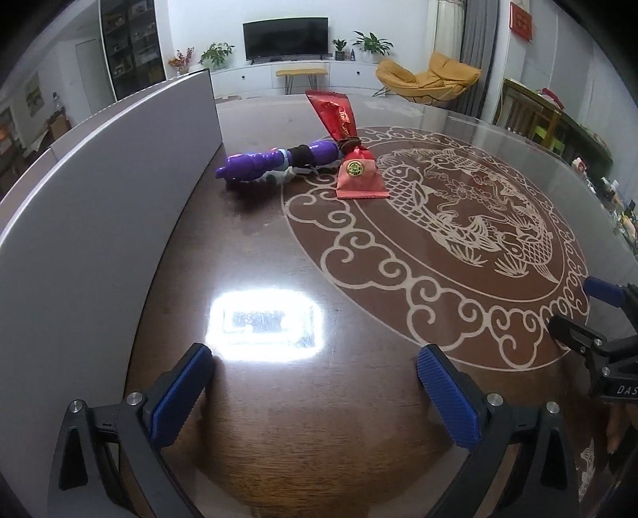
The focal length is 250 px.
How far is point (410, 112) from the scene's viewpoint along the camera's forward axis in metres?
0.356

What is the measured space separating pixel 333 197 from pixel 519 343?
0.598 feet

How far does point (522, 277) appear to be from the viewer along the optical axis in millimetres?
148

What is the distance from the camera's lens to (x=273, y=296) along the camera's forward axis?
0.144 meters

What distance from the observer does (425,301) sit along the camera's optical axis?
139mm

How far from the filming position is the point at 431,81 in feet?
3.959

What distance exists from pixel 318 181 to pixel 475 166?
0.695ft

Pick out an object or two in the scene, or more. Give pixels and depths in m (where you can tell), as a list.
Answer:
- white box wall (79,223)
- brown table (358,418): 0.103 m
- purple toy (271,161): 0.188 m
- red snack bag (350,159): 0.188 m

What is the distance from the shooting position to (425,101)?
1.346 metres

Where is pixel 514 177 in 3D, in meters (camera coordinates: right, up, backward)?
(0.287, 0.141, -0.241)

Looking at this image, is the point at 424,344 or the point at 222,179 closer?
the point at 424,344

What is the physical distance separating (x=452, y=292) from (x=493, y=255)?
64 millimetres

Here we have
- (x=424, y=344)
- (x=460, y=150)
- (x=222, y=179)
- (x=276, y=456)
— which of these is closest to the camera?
(x=276, y=456)

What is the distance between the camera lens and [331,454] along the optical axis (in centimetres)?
9.3

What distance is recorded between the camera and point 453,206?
192 millimetres

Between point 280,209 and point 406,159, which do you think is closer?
point 280,209

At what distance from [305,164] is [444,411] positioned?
206mm

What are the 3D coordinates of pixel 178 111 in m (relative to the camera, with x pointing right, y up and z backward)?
(-0.115, 0.139, -0.151)
